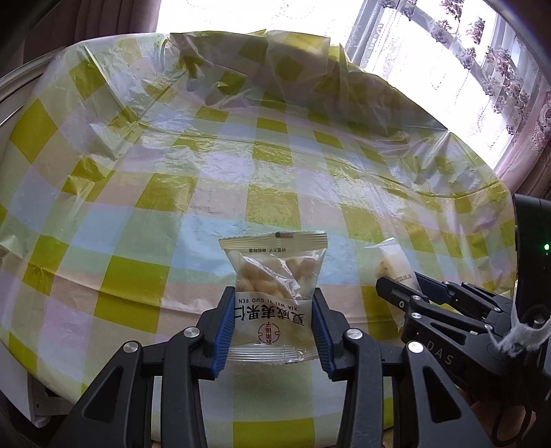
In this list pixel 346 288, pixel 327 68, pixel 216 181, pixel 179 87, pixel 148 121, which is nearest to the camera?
pixel 346 288

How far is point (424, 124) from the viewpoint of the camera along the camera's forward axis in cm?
42.7

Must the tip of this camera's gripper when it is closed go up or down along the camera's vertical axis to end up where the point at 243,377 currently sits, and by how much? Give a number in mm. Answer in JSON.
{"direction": "down", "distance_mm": 58}

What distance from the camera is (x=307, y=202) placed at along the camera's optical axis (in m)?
0.236

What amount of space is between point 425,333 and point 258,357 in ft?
0.312

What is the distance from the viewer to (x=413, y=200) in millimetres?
326

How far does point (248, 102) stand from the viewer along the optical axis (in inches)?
14.85

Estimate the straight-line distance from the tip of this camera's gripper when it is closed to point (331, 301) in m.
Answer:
0.066

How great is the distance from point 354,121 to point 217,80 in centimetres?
34.4

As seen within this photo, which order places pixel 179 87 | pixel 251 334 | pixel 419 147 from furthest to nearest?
pixel 419 147 > pixel 179 87 > pixel 251 334

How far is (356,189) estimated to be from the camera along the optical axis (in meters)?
0.284

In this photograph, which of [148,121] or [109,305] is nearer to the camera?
[109,305]

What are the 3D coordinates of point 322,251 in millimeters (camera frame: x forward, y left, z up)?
(119, -29, -8)

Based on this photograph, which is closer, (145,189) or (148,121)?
(145,189)

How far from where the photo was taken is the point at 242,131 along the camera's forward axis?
309 mm

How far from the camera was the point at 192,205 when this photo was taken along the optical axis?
195mm

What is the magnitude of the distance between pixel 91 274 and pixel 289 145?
0.313 m

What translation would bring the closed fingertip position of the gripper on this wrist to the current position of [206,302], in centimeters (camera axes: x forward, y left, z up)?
(1.4, 4.7, -1.2)

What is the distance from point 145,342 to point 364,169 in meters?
0.386

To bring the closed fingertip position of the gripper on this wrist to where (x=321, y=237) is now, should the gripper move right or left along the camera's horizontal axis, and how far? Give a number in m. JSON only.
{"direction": "right", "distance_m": 0.030}

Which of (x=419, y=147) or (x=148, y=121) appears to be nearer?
(x=148, y=121)

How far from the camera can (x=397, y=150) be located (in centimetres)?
42.3

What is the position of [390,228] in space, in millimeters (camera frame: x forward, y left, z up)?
(250, -157, 12)

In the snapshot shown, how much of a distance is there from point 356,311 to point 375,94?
528 millimetres

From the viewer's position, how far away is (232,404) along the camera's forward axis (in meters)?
0.106

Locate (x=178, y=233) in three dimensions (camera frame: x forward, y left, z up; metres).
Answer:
(0.173, 0.081, 0.004)

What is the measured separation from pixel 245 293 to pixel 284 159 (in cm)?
22.4
